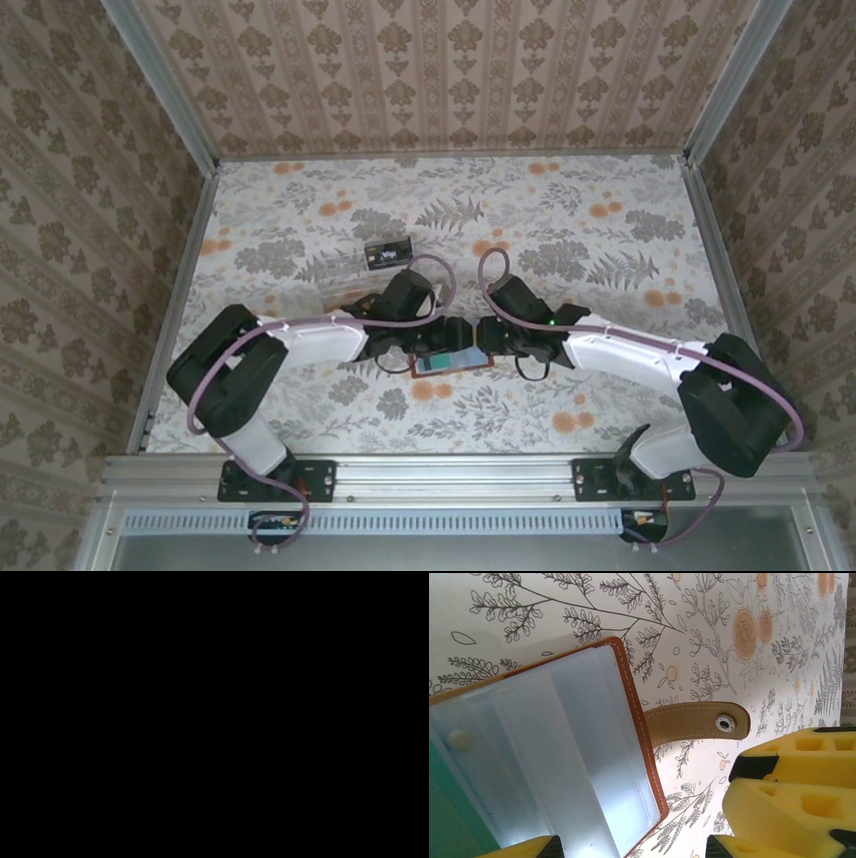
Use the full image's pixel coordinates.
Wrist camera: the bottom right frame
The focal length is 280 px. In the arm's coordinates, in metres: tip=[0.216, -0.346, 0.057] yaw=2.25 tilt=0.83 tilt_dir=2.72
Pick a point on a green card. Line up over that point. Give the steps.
Green card: at (429, 802)
Where the gripper would land: (582, 823)
Gap right in the image ≈ -0.051 m
Gap up in the image ≈ 0.021 m
Image right, in the arm's axes = (cos(yaw), sin(yaw)) = (cos(2.25), sin(2.25)) = (-0.628, 0.778)
Image up, in the arm's axes = (-sin(yaw), cos(yaw)) = (-0.778, -0.628)
Move = gap right × image right + gap up × image up = -0.051 × (-0.628, 0.778) + 0.021 × (-0.778, -0.628) = (0.016, -0.053) m
Target = tip + move = (0.216, -0.346) + (0.016, -0.053) = (0.232, -0.399) m
Length of the move = √(0.016² + (-0.053)²) = 0.055 m
Lined up before the move (within 0.02 m)? 0.055 ≥ 0.02, so no
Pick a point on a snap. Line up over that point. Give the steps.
Snap: at (725, 723)
Where the gripper would land: (582, 823)
Gap right in the image ≈ 0.063 m
Gap up in the image ≈ 0.039 m
Image right, in the arm's axes = (cos(yaw), sin(yaw)) = (cos(2.25), sin(2.25)) = (-0.628, 0.778)
Image up, in the arm's axes = (-sin(yaw), cos(yaw)) = (-0.778, -0.628)
Move = gap right × image right + gap up × image up = 0.063 × (-0.628, 0.778) + 0.039 × (-0.778, -0.628) = (-0.070, 0.025) m
Target = tip + move = (0.216, -0.346) + (-0.070, 0.025) = (0.146, -0.321) m
Length of the move = √((-0.070)² + 0.025²) = 0.074 m
Lined up before the move (within 0.02 m)? 0.074 ≥ 0.02, so no
